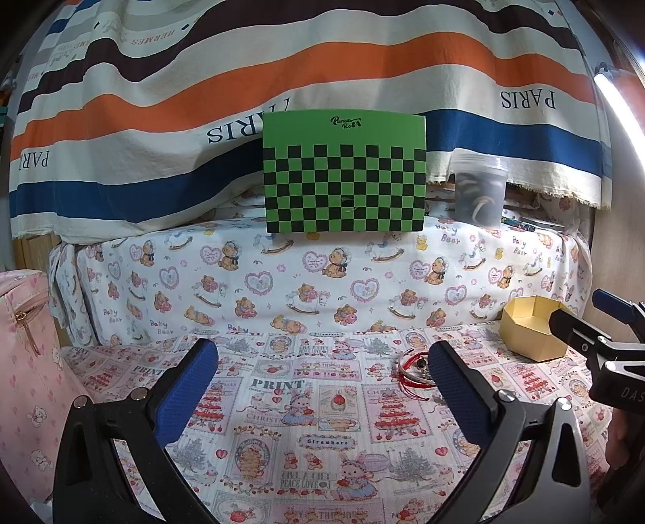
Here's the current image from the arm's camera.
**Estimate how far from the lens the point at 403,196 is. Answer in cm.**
24.6

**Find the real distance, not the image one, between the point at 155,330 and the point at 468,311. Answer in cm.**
47.7

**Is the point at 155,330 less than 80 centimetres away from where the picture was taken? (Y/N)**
Y

